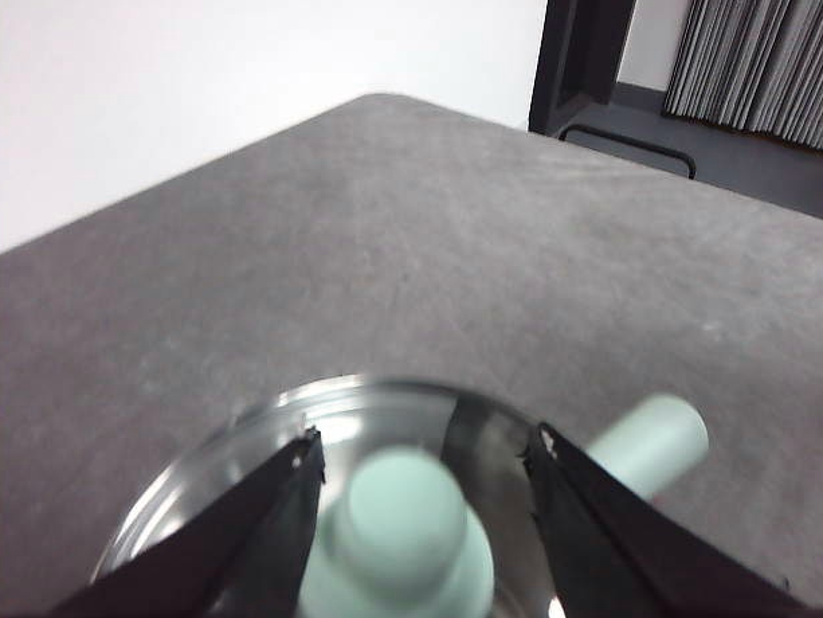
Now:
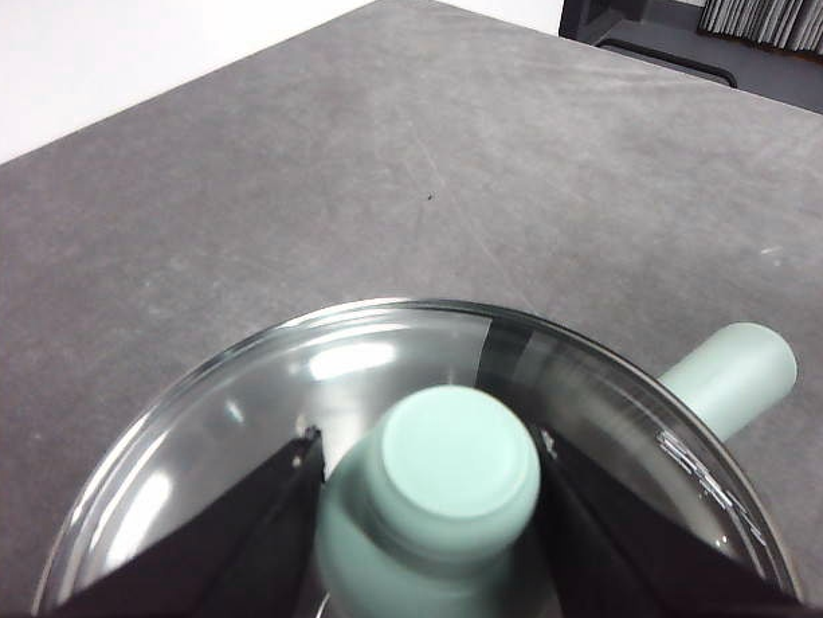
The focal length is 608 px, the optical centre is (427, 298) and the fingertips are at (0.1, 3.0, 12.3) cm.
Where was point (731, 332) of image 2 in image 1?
[652, 406]
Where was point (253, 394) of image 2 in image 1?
[248, 460]
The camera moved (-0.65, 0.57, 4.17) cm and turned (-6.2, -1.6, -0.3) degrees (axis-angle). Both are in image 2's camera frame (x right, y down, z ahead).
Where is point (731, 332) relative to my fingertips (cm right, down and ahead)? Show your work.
In image 1: (652, 406)
Lens distortion: small
Without the rotation = (652, 406) rotated by (6.2, 1.6, 0.3) degrees = (668, 341)
Shift in x = 668 - 731 = -63 px
Pixels from centre = 668 - 427 = 241 px
Depth = (focal length * move right - pixels from centre * move ahead) / shift = (608 * (-0.65) - 241 * 4.17) / (-63) = (-395.2 - 1004.97) / (-63) = -1400.17 / (-63) = 22.2 cm
Right of the camera = (x - centre x) * depth / focal length = (731 - 427) * 22.2 / 608 = 11.1 cm
Down from the camera = (y - centre y) * depth / focal length = (332 - 298) * 22.2 / 608 = 1.2 cm
Offset = (right, down, depth) - fingertips = (11.1, 1.2, 22.2) - (0.1, 3.0, 12.3) = (11.0, -1.8, 9.9) cm
Between the fingers? no
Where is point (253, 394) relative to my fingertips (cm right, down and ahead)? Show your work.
In image 1: (248, 460)
Lens distortion: small
Without the rotation = (248, 460) rotated by (6.2, 1.6, 0.3) degrees = (269, 389)
Shift in x = 269 - 253 = 16 px
Pixels from centre = 269 - 427 = -158 px
Depth = (focal length * move right - pixels from centre * move ahead) / shift = (608 * (-0.65) - (-158) * 4.17) / 16 = (-395.2 - (-658.86)) / 16 = 263.66 / 16 = 16.5 cm
Right of the camera = (x - centre x) * depth / focal length = (253 - 427) * 16.5 / 608 = -4.7 cm
Down from the camera = (y - centre y) * depth / focal length = (394 - 298) * 16.5 / 608 = 2.6 cm
Offset = (right, down, depth) - fingertips = (-4.7, 2.6, 16.5) - (0.1, 3.0, 12.3) = (-4.8, -0.4, 4.2) cm
Between the fingers? no
